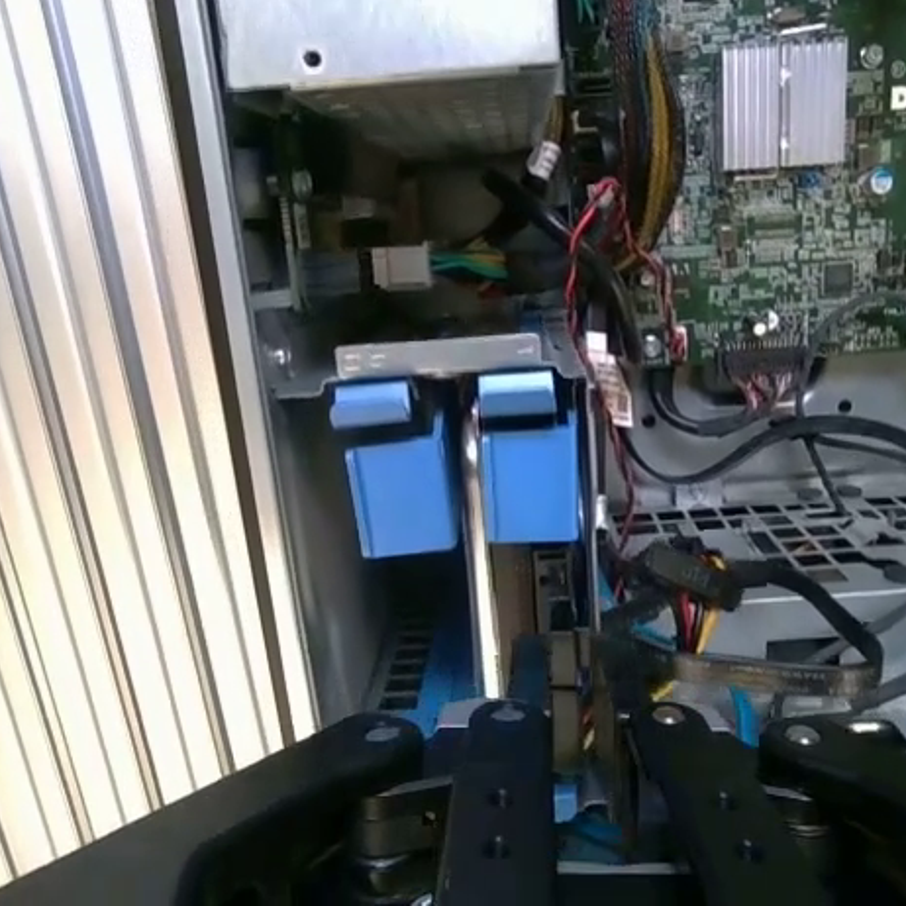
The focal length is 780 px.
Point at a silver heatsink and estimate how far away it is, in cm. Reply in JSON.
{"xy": [783, 87], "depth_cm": 27.5}
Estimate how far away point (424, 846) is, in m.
0.104
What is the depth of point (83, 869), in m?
0.079
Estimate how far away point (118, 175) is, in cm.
31.2
